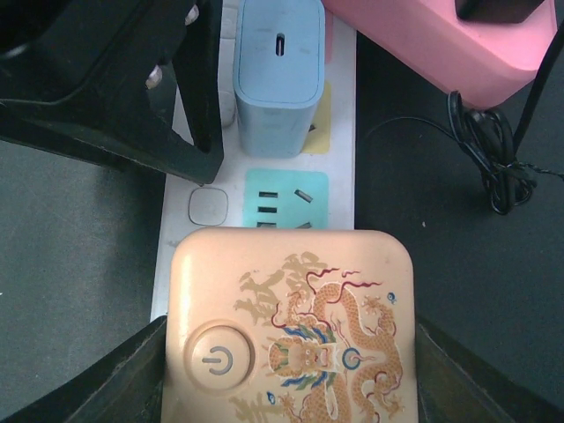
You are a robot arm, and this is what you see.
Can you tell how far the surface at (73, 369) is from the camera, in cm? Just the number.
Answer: 15.3
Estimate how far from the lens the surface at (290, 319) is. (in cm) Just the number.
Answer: 8.6
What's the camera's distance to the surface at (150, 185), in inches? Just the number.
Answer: 6.6
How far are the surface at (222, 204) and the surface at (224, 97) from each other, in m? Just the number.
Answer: 0.047
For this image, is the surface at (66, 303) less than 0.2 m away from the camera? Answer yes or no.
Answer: yes
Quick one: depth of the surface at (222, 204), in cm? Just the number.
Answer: 13.8
